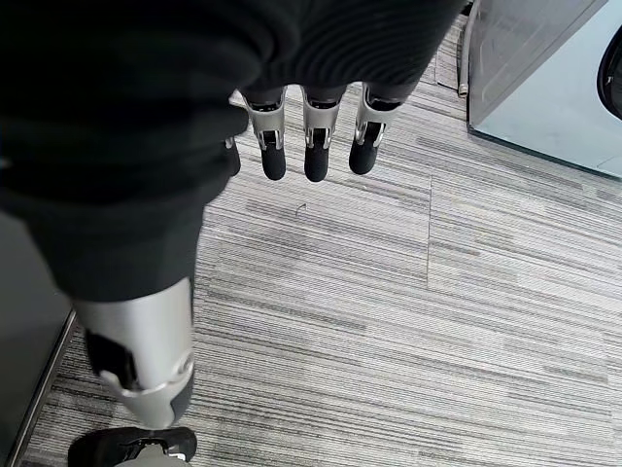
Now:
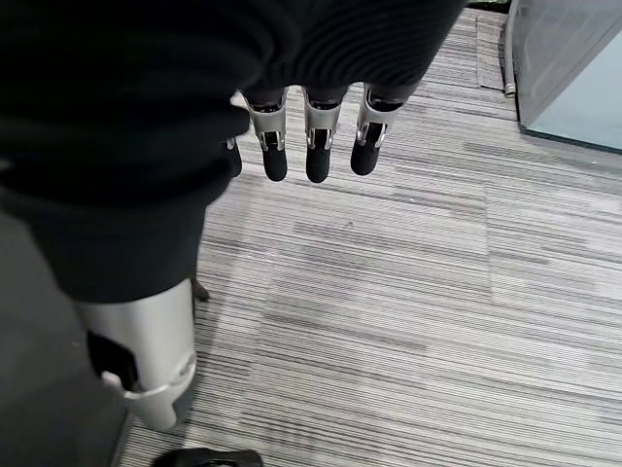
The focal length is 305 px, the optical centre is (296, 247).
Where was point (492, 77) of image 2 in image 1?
[448, 76]
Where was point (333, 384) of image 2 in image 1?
[274, 362]
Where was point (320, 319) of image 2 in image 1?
[266, 298]
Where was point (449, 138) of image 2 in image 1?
[405, 131]
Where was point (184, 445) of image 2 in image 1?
[111, 424]
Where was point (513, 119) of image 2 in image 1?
[463, 118]
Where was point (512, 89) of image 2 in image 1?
[465, 89]
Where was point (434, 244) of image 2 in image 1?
[381, 231]
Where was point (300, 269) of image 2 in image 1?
[250, 248]
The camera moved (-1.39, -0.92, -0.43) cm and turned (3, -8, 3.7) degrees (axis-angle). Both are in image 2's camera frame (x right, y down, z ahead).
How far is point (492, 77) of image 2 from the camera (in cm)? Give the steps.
In image 1: (448, 76)
Lens distortion: small
Corrected for the turn = (448, 76) rotated by (-3, 8, -3.7) degrees = (488, 72)
Parallax in y = 72 − 77 = -5 px, too small to triangulate
Depth ≈ 82.1 cm
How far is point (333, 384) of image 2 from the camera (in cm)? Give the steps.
In image 1: (274, 362)
Lens distortion: small
Corrected for the turn = (274, 362) rotated by (-3, 8, -3.7) degrees = (325, 381)
Parallax in x = 325 − 333 = -8 px, too small to triangulate
Depth ≈ 54.3 cm
